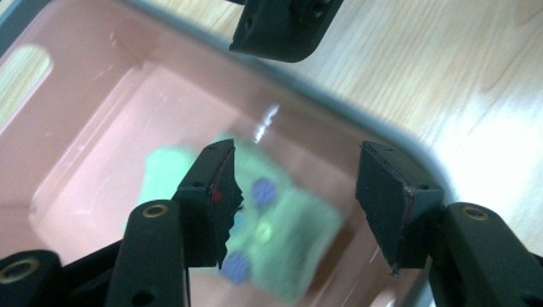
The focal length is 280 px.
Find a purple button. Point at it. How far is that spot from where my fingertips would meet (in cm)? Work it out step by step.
Where the fingertips would meet: at (295, 172), depth: about 11.4 cm
Purple button: at (264, 189), depth: about 16.1 cm
Ahead = object depth - fingertip depth = 16.1 - 11.4 = 4.7 cm
Right of the fingertips: about -1.4 cm
Down from the fingertips: about 1.3 cm
Distance = sqrt(ahead^2 + right^2 + down^2) = sqrt(4.7^2 + (-1.4)^2 + 1.3^2) = 5.1 cm
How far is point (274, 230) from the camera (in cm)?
15.4
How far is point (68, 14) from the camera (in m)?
0.19
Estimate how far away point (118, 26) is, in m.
0.21
